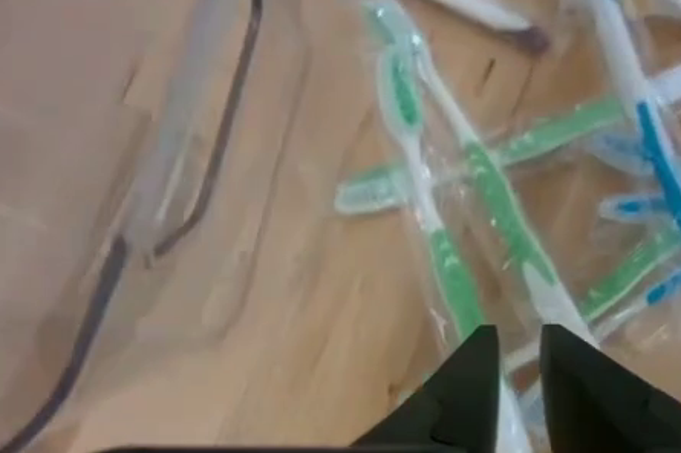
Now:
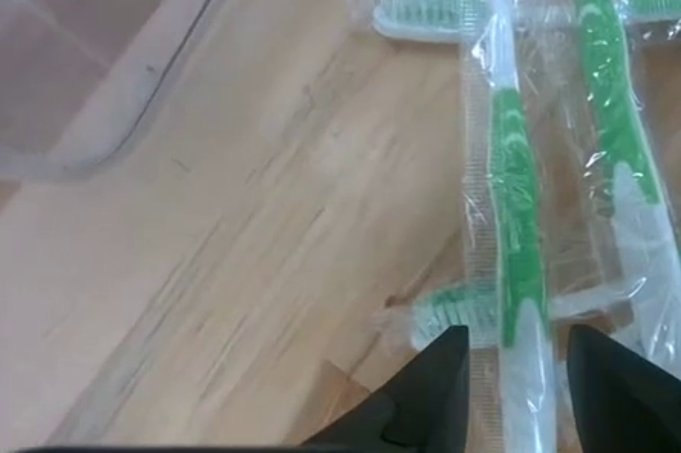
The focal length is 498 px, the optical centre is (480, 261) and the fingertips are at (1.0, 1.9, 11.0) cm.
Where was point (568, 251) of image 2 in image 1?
[506, 325]
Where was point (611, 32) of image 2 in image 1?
[494, 176]
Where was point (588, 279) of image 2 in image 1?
[523, 341]
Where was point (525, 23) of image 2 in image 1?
[436, 185]
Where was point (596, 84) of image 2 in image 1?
[494, 212]
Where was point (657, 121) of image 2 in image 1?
[539, 226]
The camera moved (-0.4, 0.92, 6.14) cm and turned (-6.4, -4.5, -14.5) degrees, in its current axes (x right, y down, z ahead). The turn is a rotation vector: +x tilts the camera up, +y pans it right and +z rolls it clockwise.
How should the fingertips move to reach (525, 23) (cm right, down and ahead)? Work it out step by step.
Same point in image 1: (436, 185)
Lens distortion: small
With the camera's turn undone = (436, 185) rotated by (6.4, 4.5, 14.5) degrees = (502, 124)
Parallax in y = 124 - 23 = 101 px
Pixels from centre = 124 - 261 = -137 px
Depth = (focal length * move down - pixels from centre * move ahead) / parallax = (498 * 0.92 - (-137) * 6.14) / 101 = (458.16 - (-841.18)) / 101 = 1299.34 / 101 = 12.9 cm
Right of the camera = (x - centre x) * depth / focal length = (525 - 480) * 12.9 / 498 = 1.2 cm
Down from the camera = (y - centre y) * depth / focal length = (23 - 261) * 12.9 / 498 = -6.2 cm
From the fingertips = (right, down, depth) - fingertips = (1.2, -6.2, 12.9) - (1.0, 1.9, 11.0) = (0.2, -8.1, 1.9) cm
Between the fingers? no
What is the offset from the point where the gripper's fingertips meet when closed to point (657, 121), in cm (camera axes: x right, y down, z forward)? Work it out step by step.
Same point in image 1: (539, 226)
Lens distortion: small
With the camera's turn undone = (539, 226) rotated by (6.4, 4.5, 14.5) degrees = (594, 191)
Parallax in y = 191 - 121 = 70 px
Pixels from centre = 191 - 261 = -70 px
Depth = (focal length * move down - pixels from centre * move ahead) / parallax = (498 * 0.92 - (-70) * 6.14) / 70 = (458.16 - (-429.8)) / 70 = 887.96 / 70 = 12.7 cm
Right of the camera = (x - centre x) * depth / focal length = (657 - 480) * 12.7 / 498 = 4.5 cm
Down from the camera = (y - centre y) * depth / focal length = (121 - 261) * 12.7 / 498 = -3.6 cm
From the fingertips = (right, down, depth) - fingertips = (4.5, -3.6, 12.7) - (1.0, 1.9, 11.0) = (3.5, -5.5, 1.7) cm
Between the fingers? no
